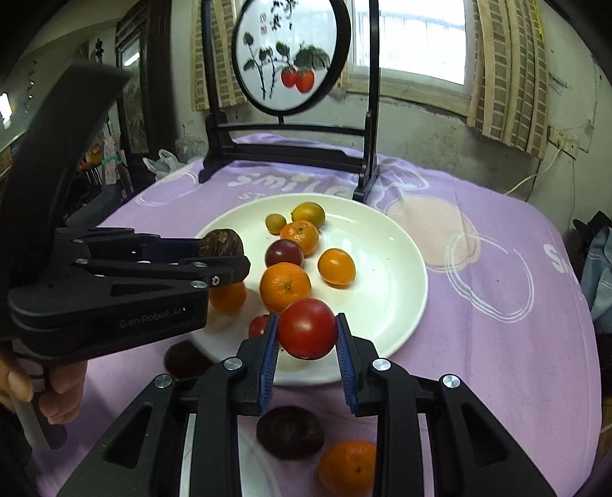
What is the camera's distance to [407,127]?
0.791 m

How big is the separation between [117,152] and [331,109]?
4.996 ft

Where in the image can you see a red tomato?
(259, 326)

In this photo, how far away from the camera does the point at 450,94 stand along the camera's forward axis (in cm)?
61.1

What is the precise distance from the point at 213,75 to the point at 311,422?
58.4 centimetres

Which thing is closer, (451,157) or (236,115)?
(451,157)

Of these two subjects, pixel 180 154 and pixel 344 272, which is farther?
pixel 180 154

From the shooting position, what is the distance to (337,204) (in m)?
0.311

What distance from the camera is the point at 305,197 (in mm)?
320

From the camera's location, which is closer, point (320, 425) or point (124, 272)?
point (124, 272)

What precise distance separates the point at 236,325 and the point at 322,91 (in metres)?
0.332

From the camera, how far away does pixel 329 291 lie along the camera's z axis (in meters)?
0.234

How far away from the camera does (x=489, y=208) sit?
328 millimetres

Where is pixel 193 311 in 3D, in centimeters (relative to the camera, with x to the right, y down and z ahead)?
(-4.4, 1.9, 8.2)

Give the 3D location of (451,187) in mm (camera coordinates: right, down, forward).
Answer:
(274, -138, 372)

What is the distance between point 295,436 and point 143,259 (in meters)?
0.157

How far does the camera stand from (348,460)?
0.108 metres

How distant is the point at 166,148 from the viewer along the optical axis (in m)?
1.219
